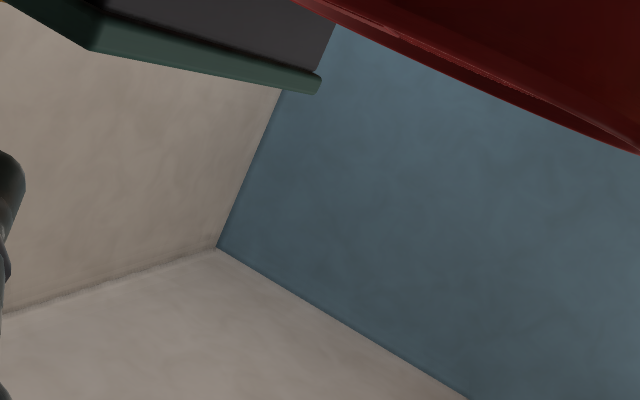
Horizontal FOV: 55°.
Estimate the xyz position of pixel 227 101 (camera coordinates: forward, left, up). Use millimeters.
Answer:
(5159, 779, 829)

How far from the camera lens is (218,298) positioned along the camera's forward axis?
5380 millimetres

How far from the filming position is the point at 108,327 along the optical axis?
427.2cm

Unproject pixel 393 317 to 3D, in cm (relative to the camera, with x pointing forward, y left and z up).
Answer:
(582.9, -69.9, -111.8)

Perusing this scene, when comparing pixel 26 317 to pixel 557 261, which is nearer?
pixel 26 317

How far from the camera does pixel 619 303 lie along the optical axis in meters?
5.140

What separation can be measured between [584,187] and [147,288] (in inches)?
146.87

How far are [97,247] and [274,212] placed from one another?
80.75 inches

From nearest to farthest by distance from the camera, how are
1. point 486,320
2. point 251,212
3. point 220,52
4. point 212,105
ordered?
point 220,52, point 212,105, point 486,320, point 251,212

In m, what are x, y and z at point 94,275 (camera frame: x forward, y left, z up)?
(4.637, 1.707, -0.571)

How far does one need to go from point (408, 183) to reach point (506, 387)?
6.693 ft

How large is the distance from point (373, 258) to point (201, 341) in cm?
193.3

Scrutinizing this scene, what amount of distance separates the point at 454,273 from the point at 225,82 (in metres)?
2.646

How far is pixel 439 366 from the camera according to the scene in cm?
571.8

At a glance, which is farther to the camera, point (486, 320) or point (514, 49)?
point (486, 320)

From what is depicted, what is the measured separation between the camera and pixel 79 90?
3547mm

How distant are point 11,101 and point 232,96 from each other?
7.353 feet

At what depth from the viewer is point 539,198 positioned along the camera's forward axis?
528.3cm

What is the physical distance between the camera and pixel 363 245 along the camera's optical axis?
5.868 m

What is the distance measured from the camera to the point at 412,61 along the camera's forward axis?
5.552 meters

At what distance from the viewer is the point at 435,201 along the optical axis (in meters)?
5.593

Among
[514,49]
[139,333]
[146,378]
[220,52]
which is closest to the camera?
[514,49]

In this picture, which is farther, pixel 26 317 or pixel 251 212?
pixel 251 212
